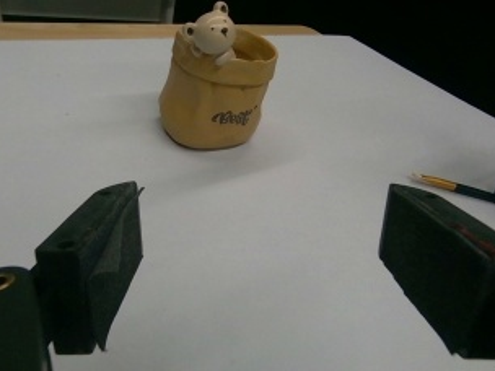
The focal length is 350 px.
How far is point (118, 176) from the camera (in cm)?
24.4
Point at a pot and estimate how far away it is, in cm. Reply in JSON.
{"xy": [219, 91], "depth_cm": 25.3}
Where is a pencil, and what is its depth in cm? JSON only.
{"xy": [453, 187], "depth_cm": 32.8}
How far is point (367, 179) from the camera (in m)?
0.315
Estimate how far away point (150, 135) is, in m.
0.289
